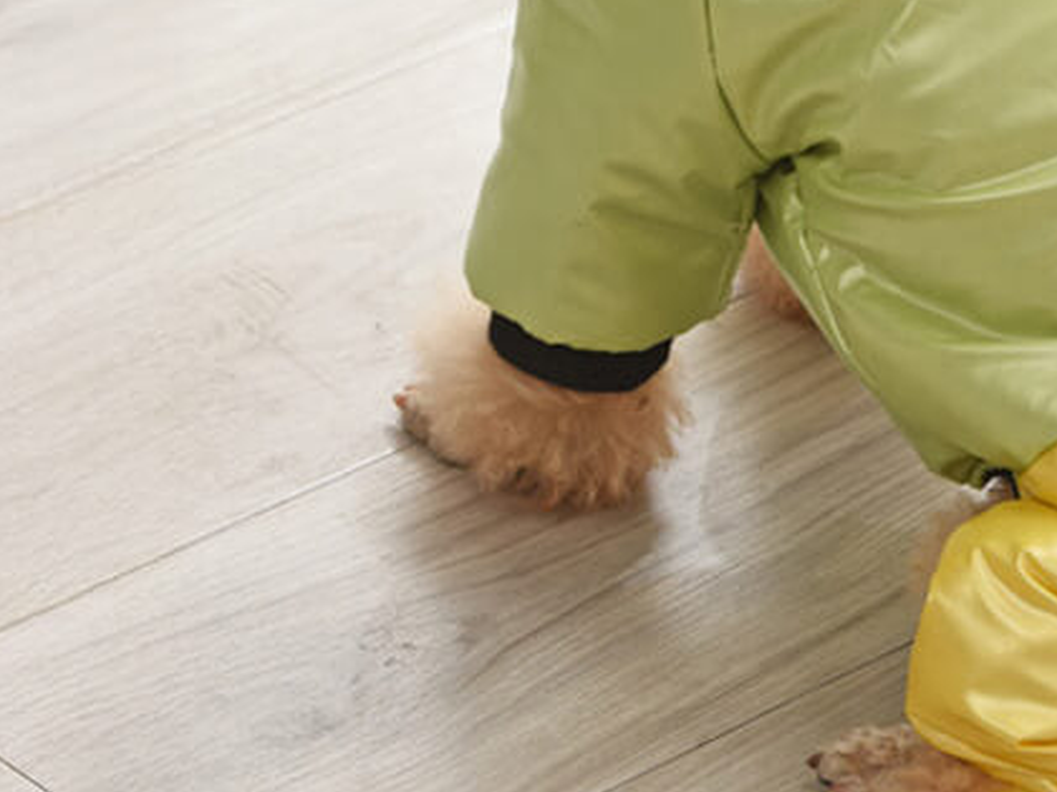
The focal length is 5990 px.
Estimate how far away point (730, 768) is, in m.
1.341
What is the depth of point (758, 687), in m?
1.363
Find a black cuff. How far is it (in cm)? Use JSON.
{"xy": [576, 361], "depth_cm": 137.8}
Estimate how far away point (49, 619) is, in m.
1.381
